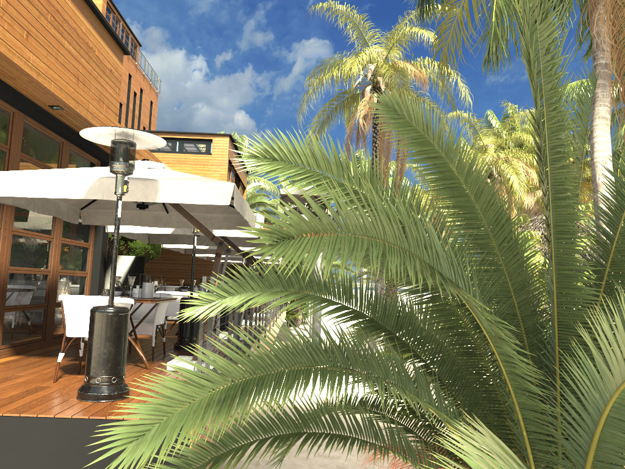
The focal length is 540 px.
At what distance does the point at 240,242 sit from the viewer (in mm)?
10736

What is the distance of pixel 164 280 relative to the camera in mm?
21849

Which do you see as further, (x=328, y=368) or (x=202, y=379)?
(x=328, y=368)

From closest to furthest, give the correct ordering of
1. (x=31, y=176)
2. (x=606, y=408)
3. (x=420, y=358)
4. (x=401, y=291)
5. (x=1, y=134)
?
1. (x=606, y=408)
2. (x=420, y=358)
3. (x=401, y=291)
4. (x=31, y=176)
5. (x=1, y=134)

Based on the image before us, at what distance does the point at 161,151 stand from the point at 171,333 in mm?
14178

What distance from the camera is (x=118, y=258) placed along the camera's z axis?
33.6 ft

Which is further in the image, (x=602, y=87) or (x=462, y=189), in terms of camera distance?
(x=602, y=87)

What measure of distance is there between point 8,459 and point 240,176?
23715mm

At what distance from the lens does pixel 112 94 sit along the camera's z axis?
8.90 meters

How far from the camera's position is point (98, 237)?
8.73m

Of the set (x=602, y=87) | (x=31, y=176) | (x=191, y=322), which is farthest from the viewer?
(x=602, y=87)

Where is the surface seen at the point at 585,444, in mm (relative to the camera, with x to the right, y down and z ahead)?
(1398, 1126, 2770)

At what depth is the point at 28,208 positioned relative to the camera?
599 cm

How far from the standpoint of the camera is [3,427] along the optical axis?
3.71 meters

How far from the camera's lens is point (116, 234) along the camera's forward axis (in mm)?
4484

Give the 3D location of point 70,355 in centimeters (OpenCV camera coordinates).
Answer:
(-294, 160, 657)

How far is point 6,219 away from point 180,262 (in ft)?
52.6

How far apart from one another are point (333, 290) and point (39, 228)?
15.7 ft

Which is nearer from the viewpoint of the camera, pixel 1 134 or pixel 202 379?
pixel 202 379

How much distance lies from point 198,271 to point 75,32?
50.1ft

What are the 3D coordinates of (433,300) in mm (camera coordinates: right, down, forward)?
(926, 588, 4159)

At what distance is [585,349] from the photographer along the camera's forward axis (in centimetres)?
304

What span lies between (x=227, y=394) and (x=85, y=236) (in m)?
6.71
